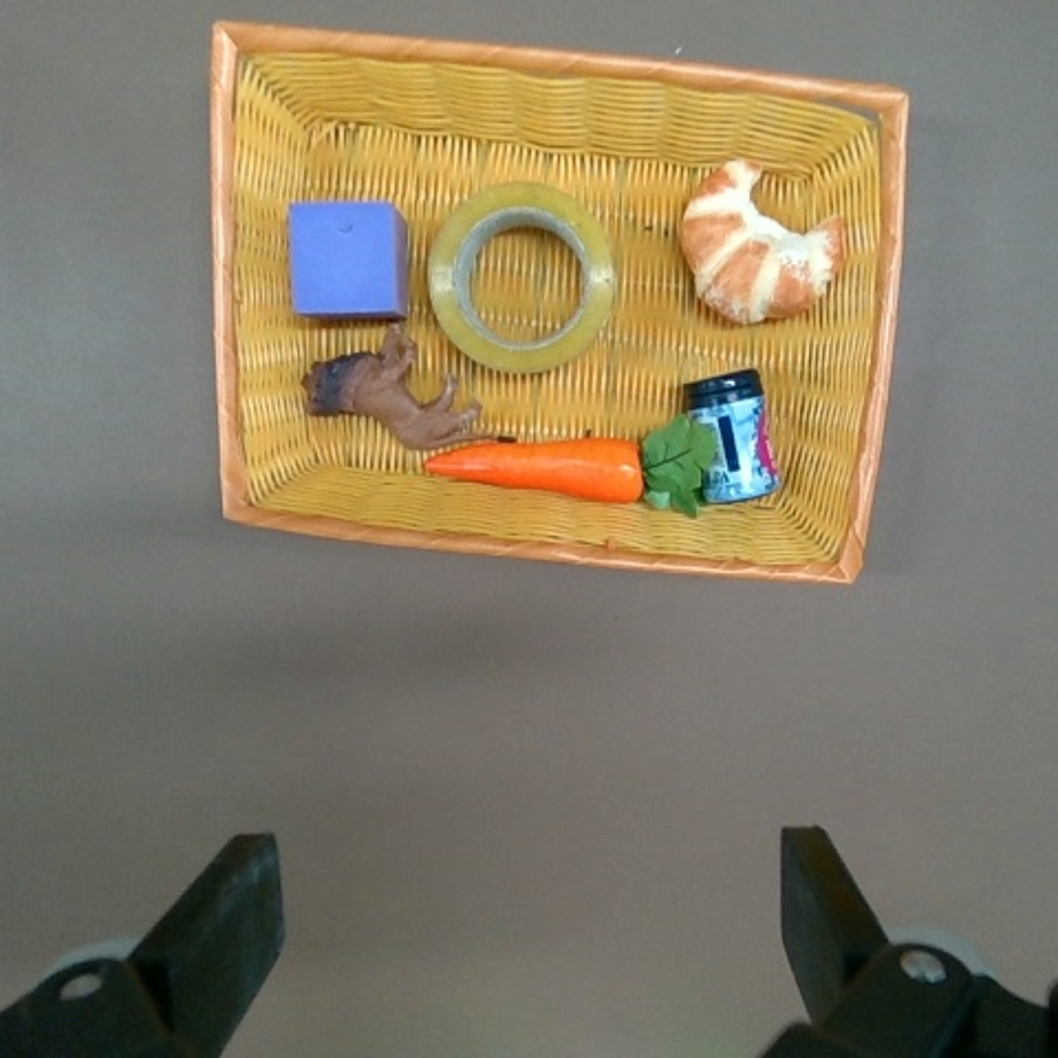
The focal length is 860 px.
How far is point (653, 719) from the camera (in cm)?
60.3
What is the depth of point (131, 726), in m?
0.60
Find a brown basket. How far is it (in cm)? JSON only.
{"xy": [415, 122], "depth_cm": 52.6}
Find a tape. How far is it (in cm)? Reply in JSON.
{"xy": [508, 208], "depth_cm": 50.3}
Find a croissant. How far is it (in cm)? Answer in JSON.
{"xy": [757, 270], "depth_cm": 50.5}
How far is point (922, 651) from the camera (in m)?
0.59
